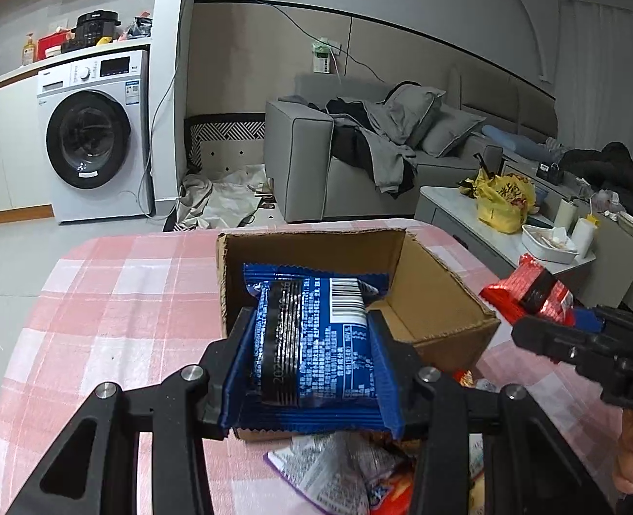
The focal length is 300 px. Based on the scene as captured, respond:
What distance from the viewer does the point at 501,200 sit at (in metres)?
1.054

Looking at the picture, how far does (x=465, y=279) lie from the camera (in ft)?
1.763

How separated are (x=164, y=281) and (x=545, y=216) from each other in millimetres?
1827

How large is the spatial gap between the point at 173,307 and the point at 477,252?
1044mm

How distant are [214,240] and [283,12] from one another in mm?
2600

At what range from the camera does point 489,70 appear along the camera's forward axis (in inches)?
105.47

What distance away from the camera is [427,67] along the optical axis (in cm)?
255.5

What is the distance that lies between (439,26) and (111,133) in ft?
10.803

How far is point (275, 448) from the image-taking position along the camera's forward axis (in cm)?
25.5

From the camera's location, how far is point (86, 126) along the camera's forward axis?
4.584 feet

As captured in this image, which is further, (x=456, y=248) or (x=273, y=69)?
(x=273, y=69)

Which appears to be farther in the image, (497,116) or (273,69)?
(497,116)

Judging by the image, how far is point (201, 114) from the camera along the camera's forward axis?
7.661 ft

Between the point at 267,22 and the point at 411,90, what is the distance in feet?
4.664

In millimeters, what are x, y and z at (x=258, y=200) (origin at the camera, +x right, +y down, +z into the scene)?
(-398, -390, 2013)

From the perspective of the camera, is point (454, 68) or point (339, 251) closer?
point (339, 251)

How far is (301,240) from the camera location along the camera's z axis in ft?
1.199

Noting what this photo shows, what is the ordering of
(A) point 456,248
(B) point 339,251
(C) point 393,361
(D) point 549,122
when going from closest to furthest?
(C) point 393,361, (B) point 339,251, (A) point 456,248, (D) point 549,122

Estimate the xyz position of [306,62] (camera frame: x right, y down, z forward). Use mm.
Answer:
(-80, -1777, 2330)

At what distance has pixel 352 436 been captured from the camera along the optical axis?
224mm

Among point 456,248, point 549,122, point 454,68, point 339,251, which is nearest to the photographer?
point 339,251

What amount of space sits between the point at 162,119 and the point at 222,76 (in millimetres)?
992

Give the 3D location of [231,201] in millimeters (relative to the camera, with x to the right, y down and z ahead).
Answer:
(-578, -380, 1960)
